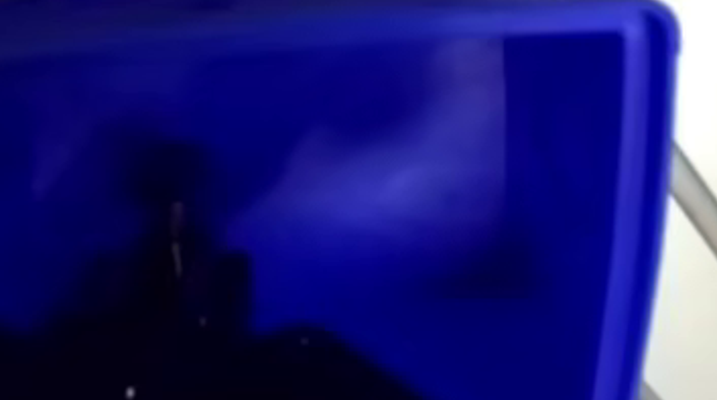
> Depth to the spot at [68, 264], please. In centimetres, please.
Roughly 20.5 cm
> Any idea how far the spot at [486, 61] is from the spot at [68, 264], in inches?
Roughly 4.9 in
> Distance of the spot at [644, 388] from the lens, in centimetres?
Roughly 23.2 cm
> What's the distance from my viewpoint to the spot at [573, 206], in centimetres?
Roughly 15.0 cm
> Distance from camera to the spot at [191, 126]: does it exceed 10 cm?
Yes
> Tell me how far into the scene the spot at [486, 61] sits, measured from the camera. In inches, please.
Roughly 7.2 in
